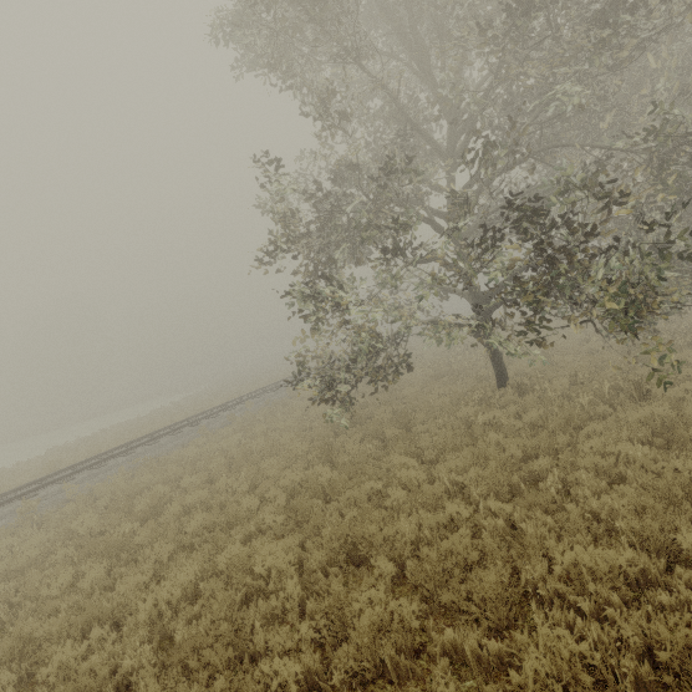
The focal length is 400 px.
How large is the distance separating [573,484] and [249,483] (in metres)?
7.32

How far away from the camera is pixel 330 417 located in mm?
10895

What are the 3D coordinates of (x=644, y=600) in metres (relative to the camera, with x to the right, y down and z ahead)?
(3.30, 2.83, 4.66)

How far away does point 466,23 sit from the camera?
11062 millimetres

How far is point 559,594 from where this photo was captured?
15.7 feet

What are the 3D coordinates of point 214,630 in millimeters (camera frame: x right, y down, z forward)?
(-1667, 3588, 5027)

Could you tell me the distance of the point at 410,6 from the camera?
11223mm

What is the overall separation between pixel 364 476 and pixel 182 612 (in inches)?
190

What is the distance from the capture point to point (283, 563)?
610cm

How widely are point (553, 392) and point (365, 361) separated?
16.5 feet

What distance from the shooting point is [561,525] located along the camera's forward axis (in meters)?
6.01

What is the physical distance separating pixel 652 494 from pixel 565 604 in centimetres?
220

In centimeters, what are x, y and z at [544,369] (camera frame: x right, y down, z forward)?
(670, 78, 1388)

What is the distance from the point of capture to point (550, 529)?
597cm

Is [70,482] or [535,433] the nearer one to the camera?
[535,433]

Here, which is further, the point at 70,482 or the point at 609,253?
the point at 70,482

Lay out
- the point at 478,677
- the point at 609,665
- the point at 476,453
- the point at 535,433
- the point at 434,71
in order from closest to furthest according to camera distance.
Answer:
the point at 609,665 < the point at 478,677 < the point at 476,453 < the point at 535,433 < the point at 434,71

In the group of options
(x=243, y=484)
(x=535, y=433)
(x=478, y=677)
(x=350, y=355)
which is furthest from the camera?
(x=350, y=355)

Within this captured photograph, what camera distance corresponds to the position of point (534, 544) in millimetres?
5290

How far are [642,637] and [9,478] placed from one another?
25.5 m

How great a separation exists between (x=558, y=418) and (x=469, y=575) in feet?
16.3

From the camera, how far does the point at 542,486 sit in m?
7.05

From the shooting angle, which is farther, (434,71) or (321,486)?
(434,71)
